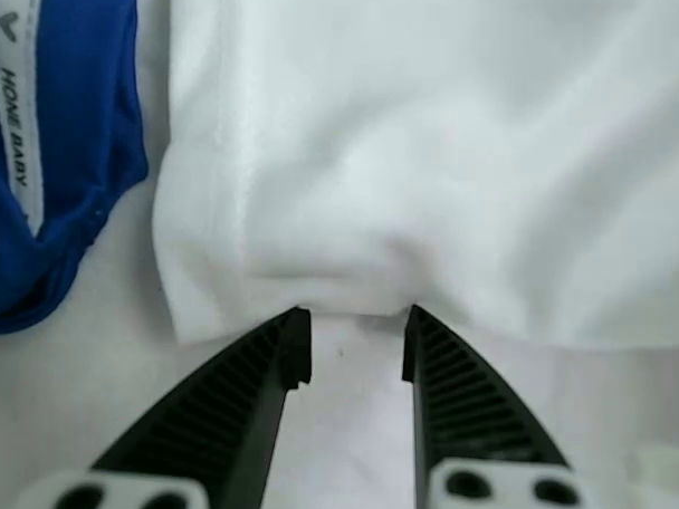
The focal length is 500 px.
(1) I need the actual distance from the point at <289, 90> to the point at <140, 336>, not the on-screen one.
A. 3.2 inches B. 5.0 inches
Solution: A
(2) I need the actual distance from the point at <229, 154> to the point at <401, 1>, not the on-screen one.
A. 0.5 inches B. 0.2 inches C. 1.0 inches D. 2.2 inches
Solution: D
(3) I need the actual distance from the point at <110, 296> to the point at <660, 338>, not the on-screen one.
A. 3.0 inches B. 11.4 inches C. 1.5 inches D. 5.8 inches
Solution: D
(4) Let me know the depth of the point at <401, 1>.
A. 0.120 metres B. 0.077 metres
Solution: A
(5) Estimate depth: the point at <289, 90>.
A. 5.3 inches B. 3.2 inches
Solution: A
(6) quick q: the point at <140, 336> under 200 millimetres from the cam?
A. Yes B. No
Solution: A
